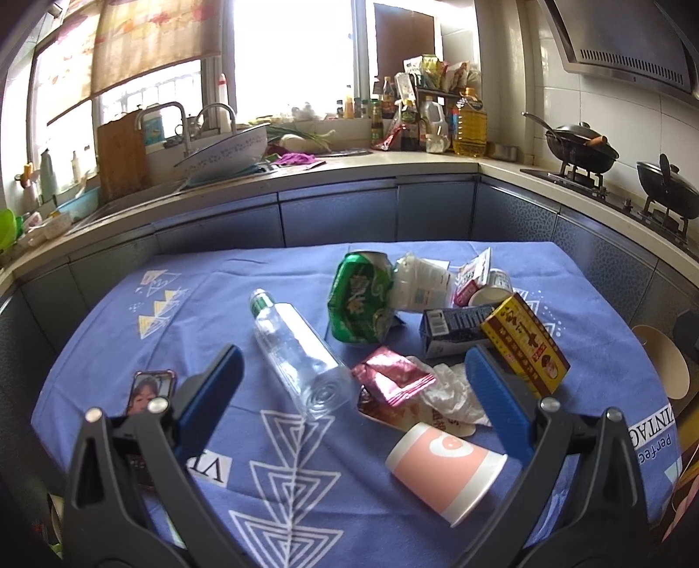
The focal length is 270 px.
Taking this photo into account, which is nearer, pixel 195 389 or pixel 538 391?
pixel 195 389

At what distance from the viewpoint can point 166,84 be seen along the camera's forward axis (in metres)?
0.867

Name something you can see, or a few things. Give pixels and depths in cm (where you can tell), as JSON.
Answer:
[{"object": "crumpled white plastic container", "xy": [419, 283], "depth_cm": 29.8}, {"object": "crumpled white tissue", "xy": [450, 388], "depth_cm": 23.7}, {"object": "blue cloth", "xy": [109, 349]}]

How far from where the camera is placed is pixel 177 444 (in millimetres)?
54

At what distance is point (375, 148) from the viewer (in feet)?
3.842

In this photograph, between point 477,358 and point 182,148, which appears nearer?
point 477,358

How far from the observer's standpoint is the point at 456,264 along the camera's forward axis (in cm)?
45.1

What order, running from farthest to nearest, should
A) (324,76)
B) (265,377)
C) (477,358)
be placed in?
(324,76) → (265,377) → (477,358)

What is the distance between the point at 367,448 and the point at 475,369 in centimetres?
17.6

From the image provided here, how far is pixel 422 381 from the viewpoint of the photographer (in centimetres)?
21.5

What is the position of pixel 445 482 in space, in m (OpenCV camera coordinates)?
(0.065, 0.147, 0.142)

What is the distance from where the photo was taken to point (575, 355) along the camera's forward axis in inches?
10.36

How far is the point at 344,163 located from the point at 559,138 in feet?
2.460

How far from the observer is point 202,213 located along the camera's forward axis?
0.635 m

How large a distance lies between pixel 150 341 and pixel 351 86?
1369 mm

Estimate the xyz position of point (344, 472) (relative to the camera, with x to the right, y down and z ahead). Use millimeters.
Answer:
(-9, 180, 198)

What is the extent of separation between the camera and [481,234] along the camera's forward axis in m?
1.002

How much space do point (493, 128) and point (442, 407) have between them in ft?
4.705
